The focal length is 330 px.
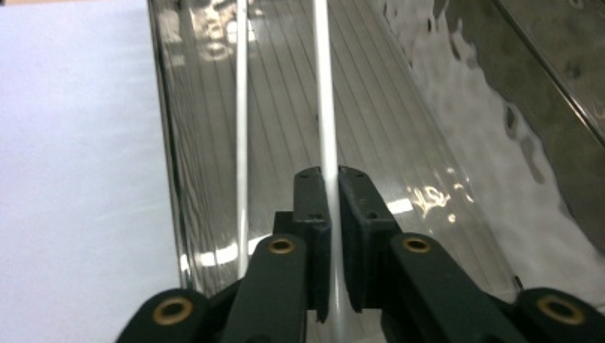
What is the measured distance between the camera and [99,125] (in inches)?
7.30

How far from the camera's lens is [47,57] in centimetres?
20.3

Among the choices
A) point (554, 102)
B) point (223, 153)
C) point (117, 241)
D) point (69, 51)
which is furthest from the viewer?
point (69, 51)

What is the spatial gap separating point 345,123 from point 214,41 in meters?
0.11

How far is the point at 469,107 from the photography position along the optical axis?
7.00 inches

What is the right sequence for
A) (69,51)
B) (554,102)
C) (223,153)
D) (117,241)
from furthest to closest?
1. (69,51)
2. (223,153)
3. (117,241)
4. (554,102)

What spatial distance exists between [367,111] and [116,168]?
0.15 m

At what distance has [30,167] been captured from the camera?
0.559 ft

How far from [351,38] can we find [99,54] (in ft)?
0.56

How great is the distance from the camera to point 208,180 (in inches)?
6.93

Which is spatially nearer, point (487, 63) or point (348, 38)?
point (487, 63)

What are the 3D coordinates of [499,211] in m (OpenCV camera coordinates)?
(0.106, 0.022, 0.175)

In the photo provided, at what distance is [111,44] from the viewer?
0.21 metres

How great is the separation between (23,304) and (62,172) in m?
0.07

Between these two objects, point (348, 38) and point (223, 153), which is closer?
point (223, 153)

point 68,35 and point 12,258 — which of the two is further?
point 68,35

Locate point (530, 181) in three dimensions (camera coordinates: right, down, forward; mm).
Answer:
(107, 5, 151)

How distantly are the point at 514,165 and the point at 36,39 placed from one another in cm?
29.3

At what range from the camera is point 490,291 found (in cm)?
16.5

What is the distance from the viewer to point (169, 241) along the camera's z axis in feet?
0.53

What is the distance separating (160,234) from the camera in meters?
0.16

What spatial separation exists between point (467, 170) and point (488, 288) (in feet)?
0.21

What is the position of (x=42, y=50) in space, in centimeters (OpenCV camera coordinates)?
(-16.7, -7.8, 20.5)
